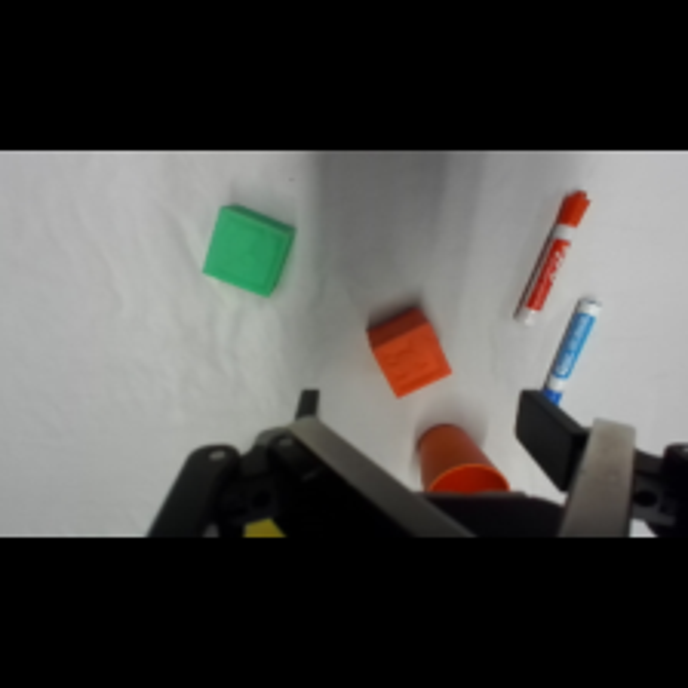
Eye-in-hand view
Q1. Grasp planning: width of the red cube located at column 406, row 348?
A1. roughly 57mm

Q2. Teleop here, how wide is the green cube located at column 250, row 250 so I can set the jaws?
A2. roughly 57mm

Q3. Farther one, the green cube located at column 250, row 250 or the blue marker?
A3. the blue marker

